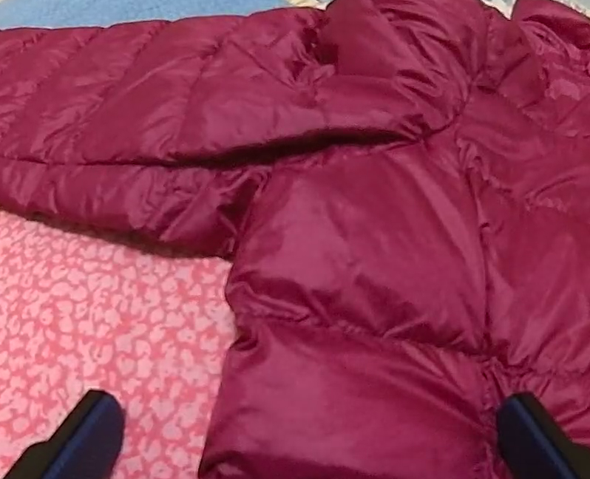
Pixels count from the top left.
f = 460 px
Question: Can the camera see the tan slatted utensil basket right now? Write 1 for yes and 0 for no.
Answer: 0

Question: Where along the depth axis is the spot at (179, 344), counting from the camera? No need to be exact.
Answer: 12 cm

Question: From the camera, how far is the magenta quilted puffer jacket at (541, 242)? No need to be exact.
Answer: 13 cm

Question: How far is the spot at (60, 376) from me, looking through this camera? No need to be exact.
Answer: 11 cm

